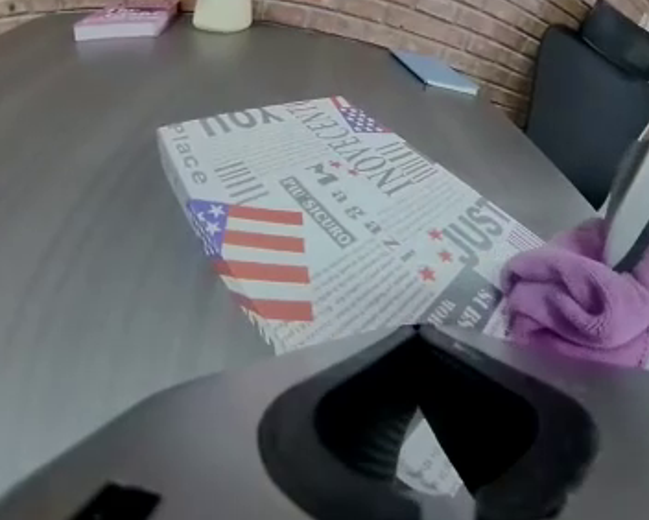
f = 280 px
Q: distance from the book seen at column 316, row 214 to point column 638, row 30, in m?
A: ~1.048m
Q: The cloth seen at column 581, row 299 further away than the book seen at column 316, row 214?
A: nope
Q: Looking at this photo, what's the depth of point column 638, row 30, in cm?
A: ~27.3cm
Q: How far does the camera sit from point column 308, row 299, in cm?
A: ~12.5cm
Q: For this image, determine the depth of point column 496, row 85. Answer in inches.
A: ~24.2in
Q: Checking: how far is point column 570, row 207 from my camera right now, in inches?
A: ~10.3in
